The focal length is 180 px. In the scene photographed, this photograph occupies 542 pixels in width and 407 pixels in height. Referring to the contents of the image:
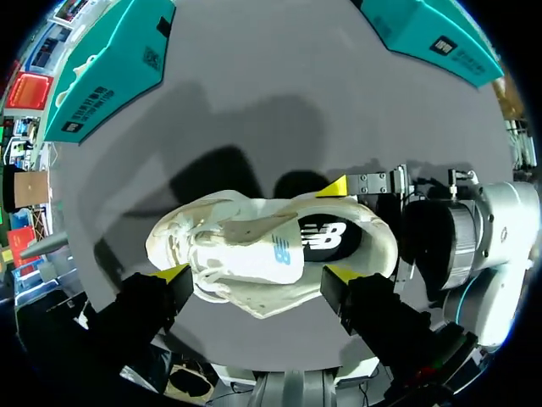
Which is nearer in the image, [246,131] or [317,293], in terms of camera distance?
[317,293]

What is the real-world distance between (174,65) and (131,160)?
18.7cm

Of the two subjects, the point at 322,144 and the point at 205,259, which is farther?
the point at 322,144

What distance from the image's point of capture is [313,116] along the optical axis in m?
0.20

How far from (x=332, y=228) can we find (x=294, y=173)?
8.2cm

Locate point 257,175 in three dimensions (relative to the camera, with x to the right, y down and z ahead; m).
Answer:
(-0.010, -0.035, 0.223)

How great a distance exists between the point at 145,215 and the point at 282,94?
11.27 inches

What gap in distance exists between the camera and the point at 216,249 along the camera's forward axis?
150 millimetres

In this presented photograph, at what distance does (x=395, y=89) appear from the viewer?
0.574ft

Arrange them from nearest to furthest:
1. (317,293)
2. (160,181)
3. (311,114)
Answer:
(317,293) → (311,114) → (160,181)

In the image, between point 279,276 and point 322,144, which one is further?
point 322,144

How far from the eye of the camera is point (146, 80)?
201mm

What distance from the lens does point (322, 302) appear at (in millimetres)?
231

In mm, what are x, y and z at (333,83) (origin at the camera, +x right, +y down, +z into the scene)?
(93, -162, 191)

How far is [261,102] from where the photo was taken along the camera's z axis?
21.0cm

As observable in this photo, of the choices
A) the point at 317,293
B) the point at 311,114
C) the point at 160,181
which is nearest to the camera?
the point at 317,293

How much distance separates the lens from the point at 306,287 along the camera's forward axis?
14.7 cm

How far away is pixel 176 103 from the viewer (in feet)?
0.74

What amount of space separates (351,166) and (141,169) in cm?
32.3

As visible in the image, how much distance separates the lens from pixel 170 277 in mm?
76

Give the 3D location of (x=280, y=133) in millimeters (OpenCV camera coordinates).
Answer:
(20, -86, 212)

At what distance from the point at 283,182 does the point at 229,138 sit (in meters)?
0.09

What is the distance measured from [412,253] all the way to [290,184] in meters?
0.16
